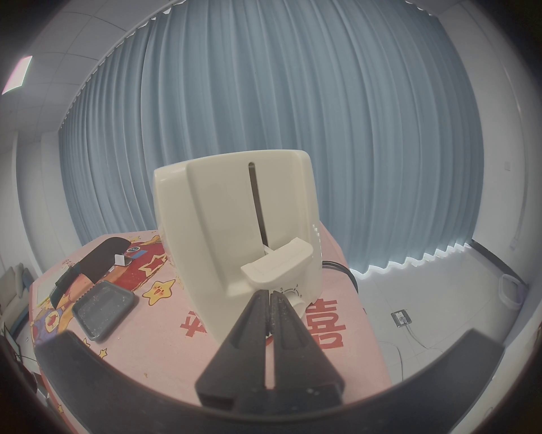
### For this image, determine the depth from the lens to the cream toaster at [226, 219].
80 millimetres

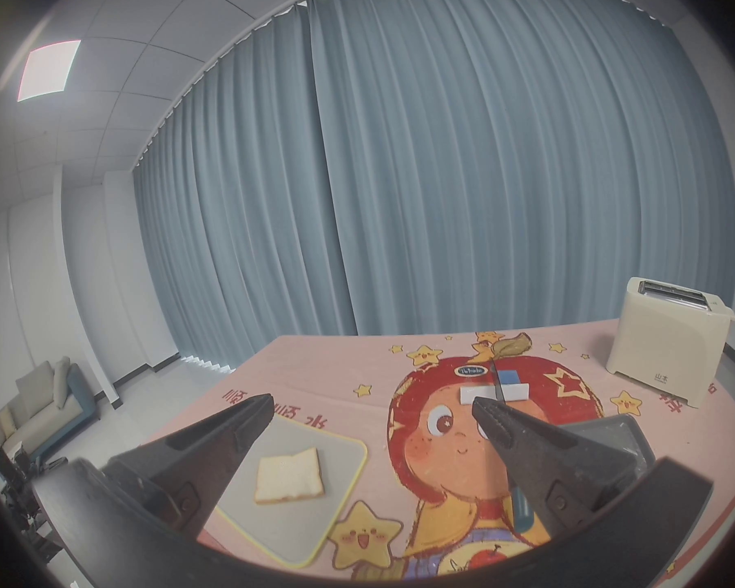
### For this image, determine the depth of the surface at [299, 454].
267 millimetres

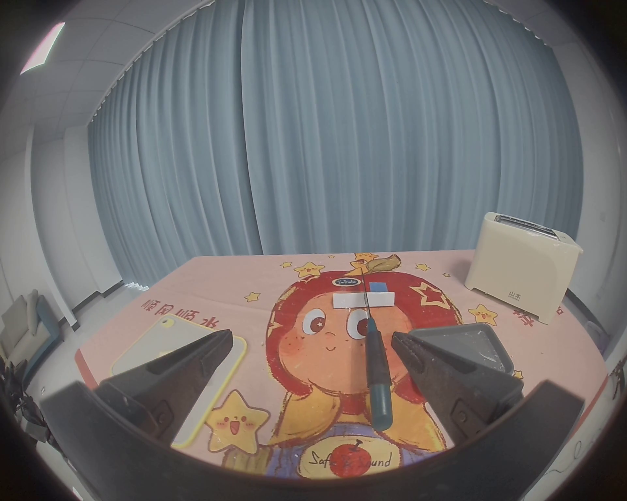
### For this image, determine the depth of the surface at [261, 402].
162 millimetres

